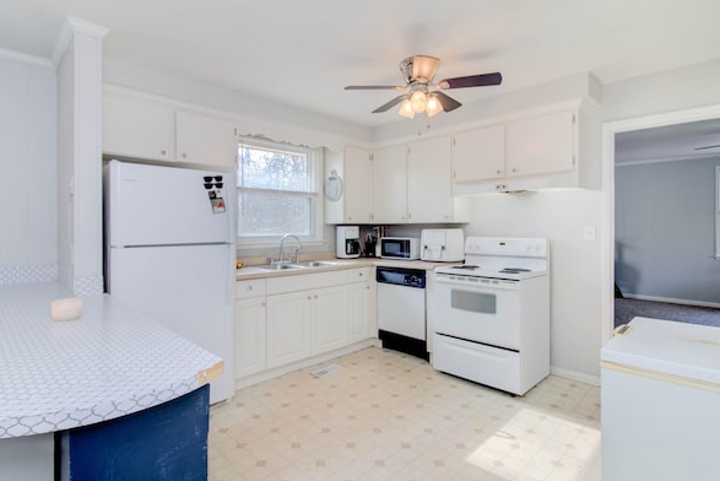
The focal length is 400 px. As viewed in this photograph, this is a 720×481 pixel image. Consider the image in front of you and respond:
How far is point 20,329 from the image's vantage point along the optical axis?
4.73 ft

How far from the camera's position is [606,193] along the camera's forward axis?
2976 mm

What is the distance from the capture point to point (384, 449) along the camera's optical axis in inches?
86.3

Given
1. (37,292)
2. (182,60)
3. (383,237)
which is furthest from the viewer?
(383,237)

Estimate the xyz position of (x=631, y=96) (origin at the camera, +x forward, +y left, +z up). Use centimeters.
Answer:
(288, -200, 106)

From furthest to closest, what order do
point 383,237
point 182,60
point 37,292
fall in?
1. point 383,237
2. point 182,60
3. point 37,292

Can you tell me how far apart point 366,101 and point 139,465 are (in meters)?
3.14

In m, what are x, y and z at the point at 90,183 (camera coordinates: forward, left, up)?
(2.23, 1.48, 0.31)

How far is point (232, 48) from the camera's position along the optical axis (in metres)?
2.50

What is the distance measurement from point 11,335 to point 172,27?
1.75 meters

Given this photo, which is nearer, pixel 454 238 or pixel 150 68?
pixel 150 68

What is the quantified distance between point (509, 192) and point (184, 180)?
8.15 feet

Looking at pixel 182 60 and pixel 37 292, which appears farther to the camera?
pixel 182 60

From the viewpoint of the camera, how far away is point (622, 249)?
6.48 m

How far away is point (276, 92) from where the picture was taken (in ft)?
10.8

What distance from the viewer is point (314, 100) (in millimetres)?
3456

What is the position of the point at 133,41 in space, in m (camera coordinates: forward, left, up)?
(2.41, 1.36, 1.19)

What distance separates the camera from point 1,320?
1574 mm

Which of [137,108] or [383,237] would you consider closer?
[137,108]

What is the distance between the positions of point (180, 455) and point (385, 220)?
3.41 m

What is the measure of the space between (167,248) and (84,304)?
0.62 m

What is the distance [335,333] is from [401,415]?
3.87ft

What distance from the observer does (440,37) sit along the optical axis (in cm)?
228
